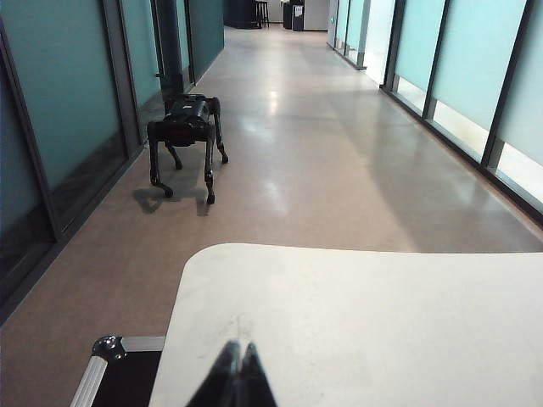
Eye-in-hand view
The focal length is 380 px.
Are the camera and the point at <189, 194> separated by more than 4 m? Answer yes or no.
No
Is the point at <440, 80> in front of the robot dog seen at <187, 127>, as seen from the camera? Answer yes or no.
No
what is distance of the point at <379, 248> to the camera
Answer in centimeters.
Approximately 178.0 cm.
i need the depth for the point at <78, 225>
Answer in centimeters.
198.8 cm or so.
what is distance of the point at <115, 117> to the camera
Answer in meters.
Estimated at 2.634 m.
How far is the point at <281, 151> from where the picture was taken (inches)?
The depth is 113.5 in.
